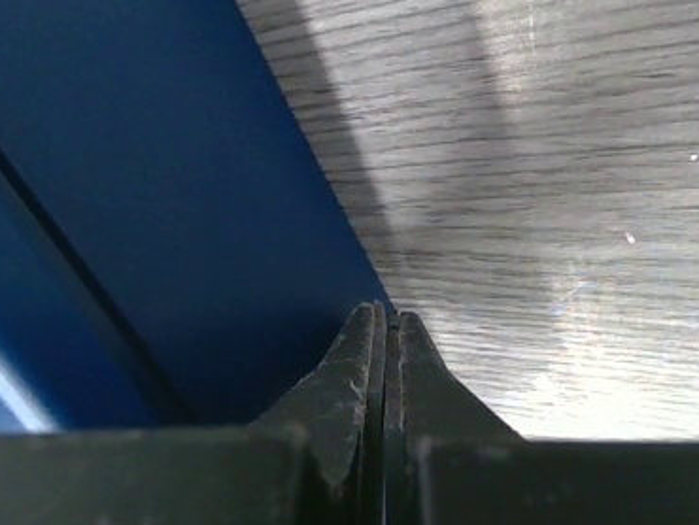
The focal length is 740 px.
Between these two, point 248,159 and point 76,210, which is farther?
point 248,159

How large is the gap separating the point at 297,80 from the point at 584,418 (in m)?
0.092

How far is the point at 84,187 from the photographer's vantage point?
0.347 feet

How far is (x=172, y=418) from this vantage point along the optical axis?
0.115 m

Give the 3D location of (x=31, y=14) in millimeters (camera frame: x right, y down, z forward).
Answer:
(-42, -33, 101)

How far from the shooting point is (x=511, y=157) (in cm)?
12.3

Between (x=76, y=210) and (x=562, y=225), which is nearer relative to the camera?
(x=76, y=210)

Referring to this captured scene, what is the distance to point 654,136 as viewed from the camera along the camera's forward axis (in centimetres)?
10.7

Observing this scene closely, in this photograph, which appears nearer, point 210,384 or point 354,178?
point 210,384

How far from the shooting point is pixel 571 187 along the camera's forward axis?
120 mm

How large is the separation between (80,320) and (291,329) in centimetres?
4.3

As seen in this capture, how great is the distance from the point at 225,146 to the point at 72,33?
30 mm

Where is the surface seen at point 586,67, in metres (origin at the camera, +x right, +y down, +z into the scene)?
(0.035, -0.029, 0.106)

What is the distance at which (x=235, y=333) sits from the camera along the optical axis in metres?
0.127

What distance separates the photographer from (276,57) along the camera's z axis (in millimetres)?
135

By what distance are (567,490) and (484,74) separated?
3.61 inches

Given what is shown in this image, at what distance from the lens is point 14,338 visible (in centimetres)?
9.7

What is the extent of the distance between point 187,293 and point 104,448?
8.4 cm

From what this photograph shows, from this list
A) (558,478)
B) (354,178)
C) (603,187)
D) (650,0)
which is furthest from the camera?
(354,178)

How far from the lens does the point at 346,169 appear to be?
14.4 cm

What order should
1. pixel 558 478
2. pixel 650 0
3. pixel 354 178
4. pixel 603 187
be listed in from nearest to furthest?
pixel 558 478 → pixel 650 0 → pixel 603 187 → pixel 354 178

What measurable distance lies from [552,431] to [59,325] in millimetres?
109

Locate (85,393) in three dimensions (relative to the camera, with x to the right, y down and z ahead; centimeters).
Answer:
(-3.6, 1.8, 10.4)
